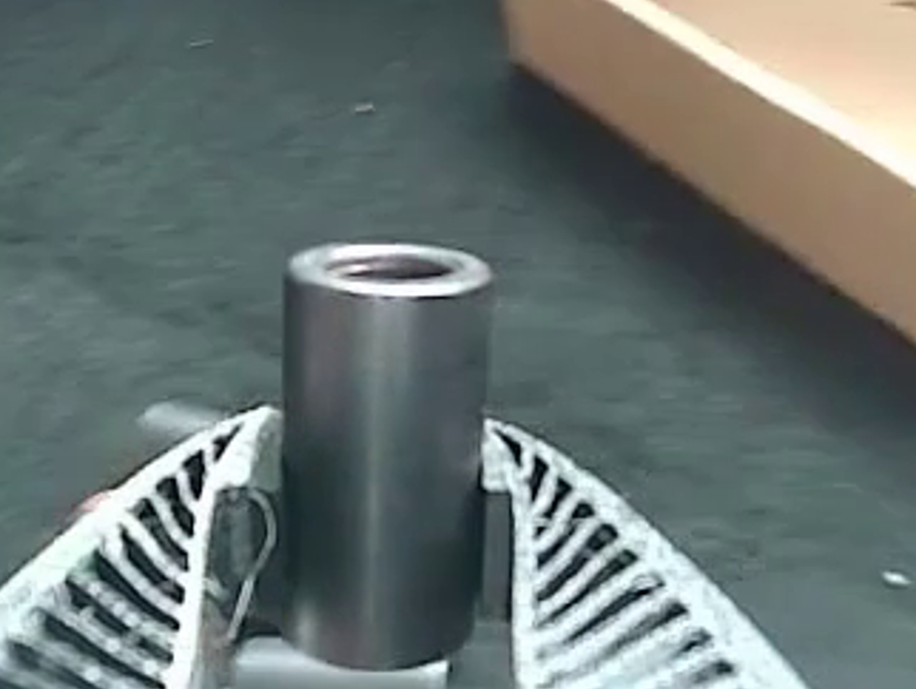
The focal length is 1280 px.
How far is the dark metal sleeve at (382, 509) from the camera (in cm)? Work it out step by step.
True span ≈ 4.1 cm
Edge pixels: (379, 668), (389, 247)
Apparent span = √((389 - 379)² + (668 - 247)²) = 421 px
Depth = focal length × true span / apparent span = 1280 × 4.1 / 421 = 12.5 cm
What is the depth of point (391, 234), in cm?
29.8
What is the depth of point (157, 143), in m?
0.34
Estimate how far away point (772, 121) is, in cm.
25.6
